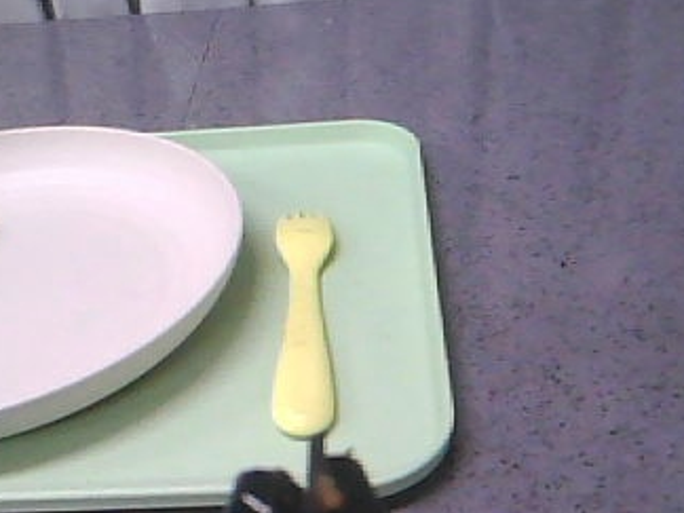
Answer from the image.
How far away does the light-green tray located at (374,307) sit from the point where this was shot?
42.4cm
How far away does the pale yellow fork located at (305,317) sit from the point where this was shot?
41.6cm
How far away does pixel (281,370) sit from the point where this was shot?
38.8cm
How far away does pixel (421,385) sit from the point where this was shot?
38.1cm
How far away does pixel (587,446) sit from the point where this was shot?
35.3cm
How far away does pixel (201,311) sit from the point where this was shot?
38.9cm
